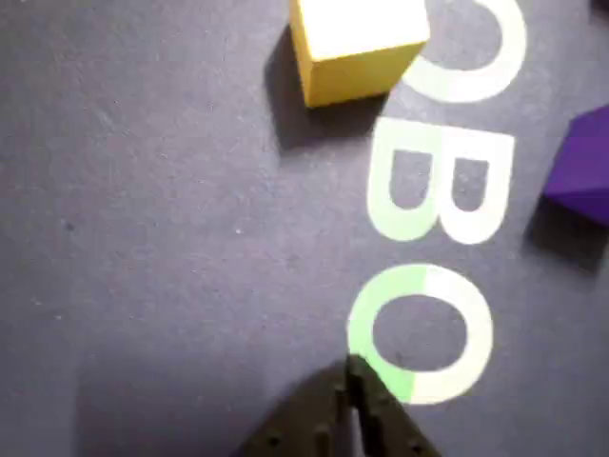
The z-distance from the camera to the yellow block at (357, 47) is 8 centimetres.
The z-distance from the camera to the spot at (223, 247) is 10 centimetres.
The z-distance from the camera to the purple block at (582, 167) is 10 centimetres.
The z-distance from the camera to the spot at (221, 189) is 10 centimetres.
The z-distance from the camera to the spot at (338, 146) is 10 centimetres.
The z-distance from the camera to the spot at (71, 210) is 10 centimetres.
